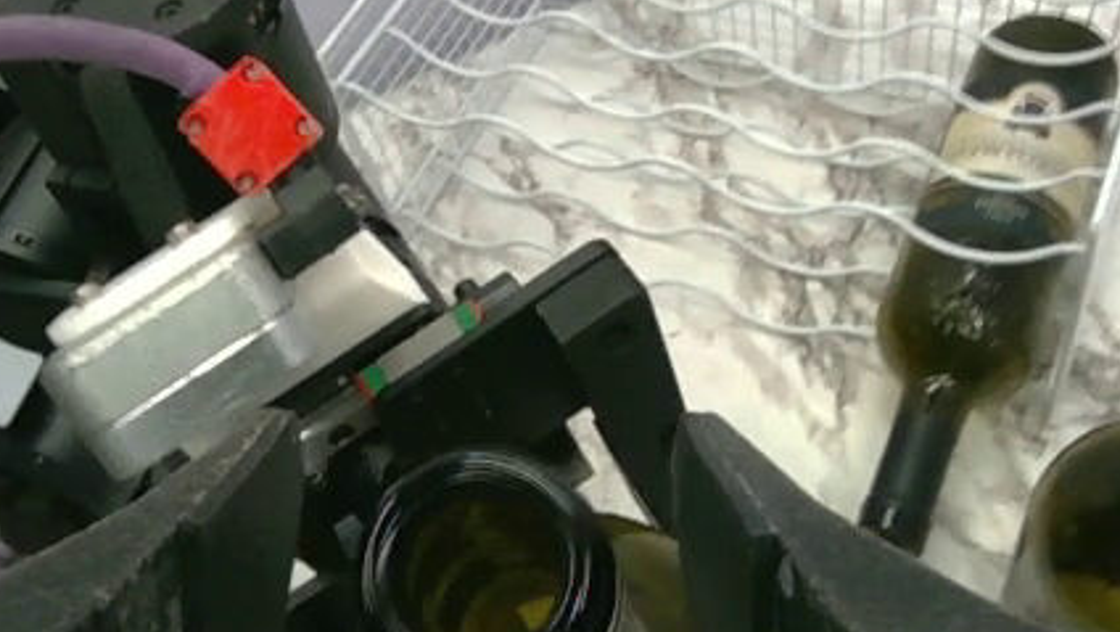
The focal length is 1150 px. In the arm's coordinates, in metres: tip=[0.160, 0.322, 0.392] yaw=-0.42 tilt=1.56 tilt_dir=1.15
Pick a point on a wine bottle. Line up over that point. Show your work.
Wine bottle: pixel (960, 308)
Going straight down, the gripper lands: below the picture
Error right in the picture ~ 0.141 m
Error up in the picture ~ 0.235 m
Picture right, in the arm's axes = (cos(yaw), sin(yaw)) = (cos(-0.42), sin(-0.42)) = (0.913, -0.408)
Picture up, in the arm's axes = (-sin(yaw), cos(yaw)) = (0.408, 0.913)
Move = error right * picture right + error up * picture up = 0.141 * (0.913, -0.408) + 0.235 * (0.408, 0.913) = (0.225, 0.157) m
New position = tip + move = (0.160, 0.322) + (0.225, 0.157) = (0.385, 0.479) m
Distance to move = sqrt(0.225**2 + 0.157**2) = 0.274 m
Lined up before moving (within 0.02 m)? 0.274 >= 0.02, so no
